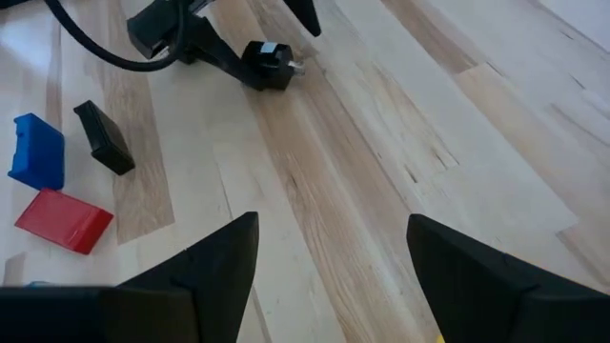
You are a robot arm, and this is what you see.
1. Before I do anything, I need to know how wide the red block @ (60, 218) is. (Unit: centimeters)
It measures about 3.5 centimeters.
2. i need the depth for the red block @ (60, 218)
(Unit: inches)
Roughly 9.2 inches.
